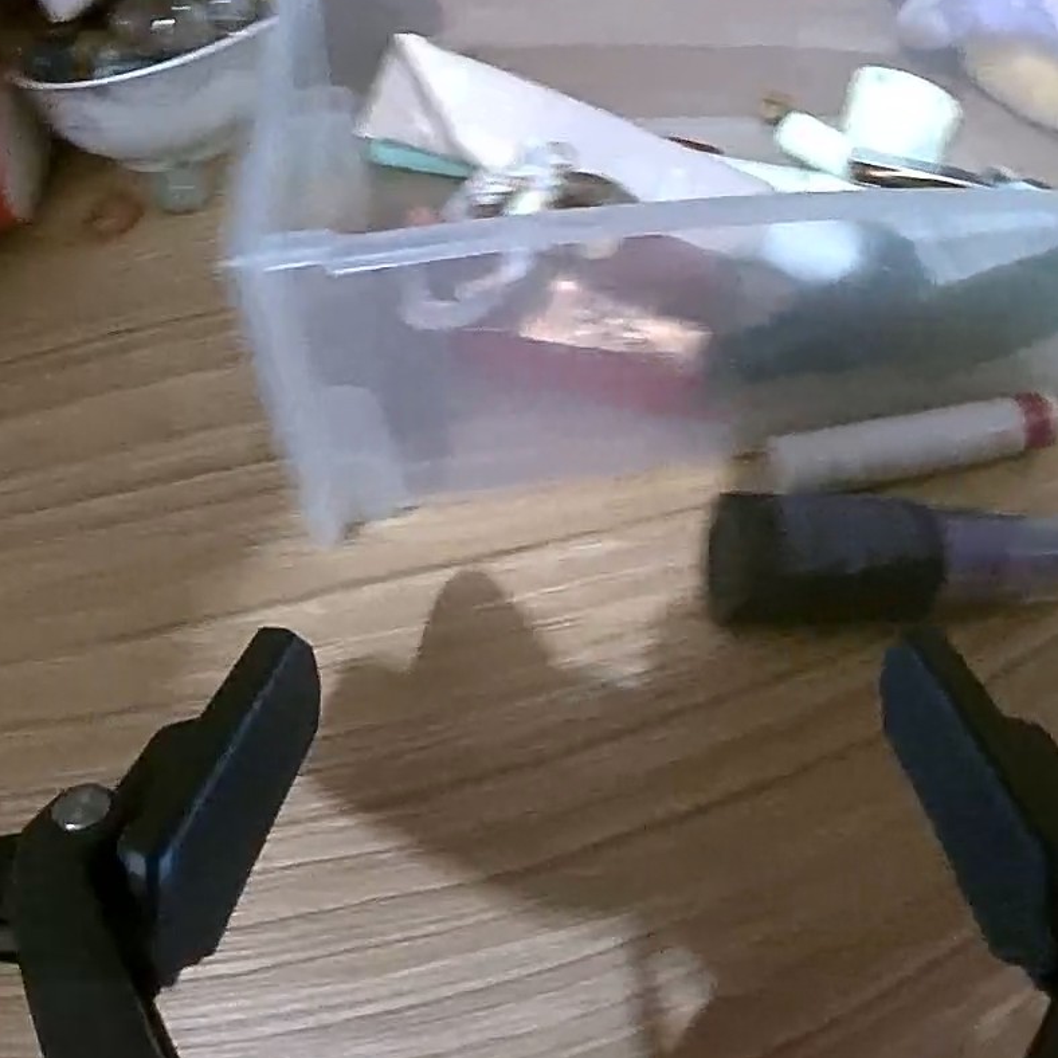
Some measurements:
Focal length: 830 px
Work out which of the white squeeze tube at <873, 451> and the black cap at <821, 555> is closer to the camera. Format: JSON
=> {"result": "black cap"}
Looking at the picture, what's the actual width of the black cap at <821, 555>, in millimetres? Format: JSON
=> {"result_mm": 25}
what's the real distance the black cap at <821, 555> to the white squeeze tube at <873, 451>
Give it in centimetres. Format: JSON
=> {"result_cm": 4.1}
